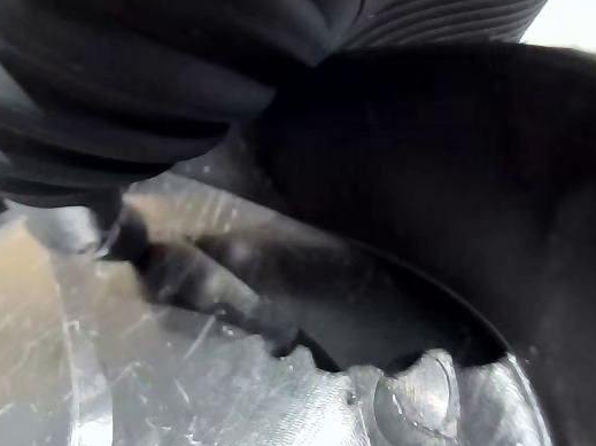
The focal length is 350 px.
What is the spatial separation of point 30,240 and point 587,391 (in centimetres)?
20.2

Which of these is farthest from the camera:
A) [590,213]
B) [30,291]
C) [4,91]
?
[30,291]

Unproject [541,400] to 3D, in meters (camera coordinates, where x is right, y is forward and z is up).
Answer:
(0.073, 0.100, -0.053)

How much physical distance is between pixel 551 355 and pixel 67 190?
13.6 centimetres

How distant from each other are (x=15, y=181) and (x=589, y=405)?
0.150 metres

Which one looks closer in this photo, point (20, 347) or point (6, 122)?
point (6, 122)

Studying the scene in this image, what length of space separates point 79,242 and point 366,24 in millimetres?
92

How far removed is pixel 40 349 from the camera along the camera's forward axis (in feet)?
0.395

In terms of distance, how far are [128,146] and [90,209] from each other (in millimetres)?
38

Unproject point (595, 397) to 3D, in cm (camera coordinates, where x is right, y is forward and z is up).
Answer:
(8.2, 9.1, -4.8)

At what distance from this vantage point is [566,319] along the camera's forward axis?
9.7 centimetres

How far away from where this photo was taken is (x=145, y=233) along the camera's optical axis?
4.77 inches

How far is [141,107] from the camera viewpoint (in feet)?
0.184

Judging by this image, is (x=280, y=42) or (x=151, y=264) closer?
(x=280, y=42)

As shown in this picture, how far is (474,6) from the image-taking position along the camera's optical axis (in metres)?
0.138

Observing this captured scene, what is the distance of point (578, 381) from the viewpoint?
0.094 m

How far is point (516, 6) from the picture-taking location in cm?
11.2

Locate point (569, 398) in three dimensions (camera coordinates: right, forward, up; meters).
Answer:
(0.078, 0.095, -0.050)

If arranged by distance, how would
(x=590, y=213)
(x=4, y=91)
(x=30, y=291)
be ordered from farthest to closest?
(x=30, y=291)
(x=590, y=213)
(x=4, y=91)

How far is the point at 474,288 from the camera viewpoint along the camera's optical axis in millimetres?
112

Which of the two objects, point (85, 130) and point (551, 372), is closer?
point (85, 130)

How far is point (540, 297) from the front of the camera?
101mm

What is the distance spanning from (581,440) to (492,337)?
34 millimetres
